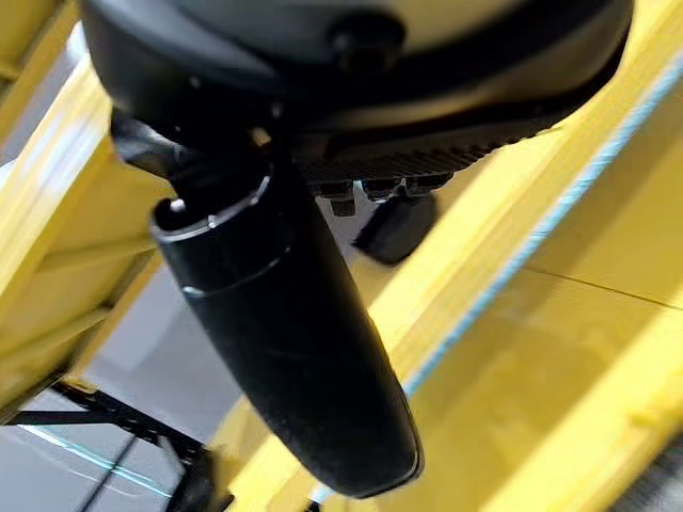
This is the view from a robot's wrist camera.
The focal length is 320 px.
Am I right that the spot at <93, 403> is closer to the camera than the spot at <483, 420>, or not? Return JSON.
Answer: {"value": false}
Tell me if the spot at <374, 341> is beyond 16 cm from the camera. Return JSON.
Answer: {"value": false}
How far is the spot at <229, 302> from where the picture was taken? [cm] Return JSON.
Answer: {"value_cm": 7.0}
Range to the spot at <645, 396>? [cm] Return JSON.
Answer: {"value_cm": 42.3}
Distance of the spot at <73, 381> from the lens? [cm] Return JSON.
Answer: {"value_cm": 74.7}
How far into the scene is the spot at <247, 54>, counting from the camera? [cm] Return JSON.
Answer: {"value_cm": 4.8}
